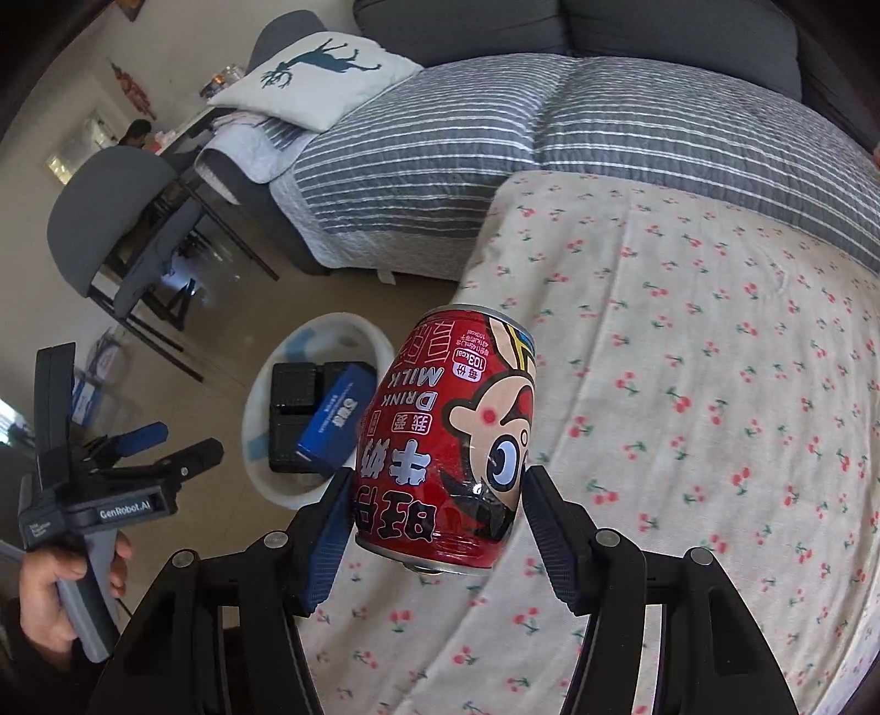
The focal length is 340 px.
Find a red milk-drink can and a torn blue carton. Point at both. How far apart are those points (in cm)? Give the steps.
Red milk-drink can: pixel (447, 421), depth: about 9.6 cm
Torn blue carton: pixel (328, 440), depth: about 28.2 cm
Difference in the image plane: about 10.7 cm
Depth difference = 28.2 - 9.6 = 18.6 cm
Straight-line distance = sqrt(difference in the image plane^2 + depth difference^2) = sqrt(10.7^2 + 18.6^2) = 21.5 cm
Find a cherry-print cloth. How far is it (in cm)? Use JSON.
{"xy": [707, 344], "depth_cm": 17.7}
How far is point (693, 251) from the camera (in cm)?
20.7
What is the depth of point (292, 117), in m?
0.458
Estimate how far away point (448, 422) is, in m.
0.096
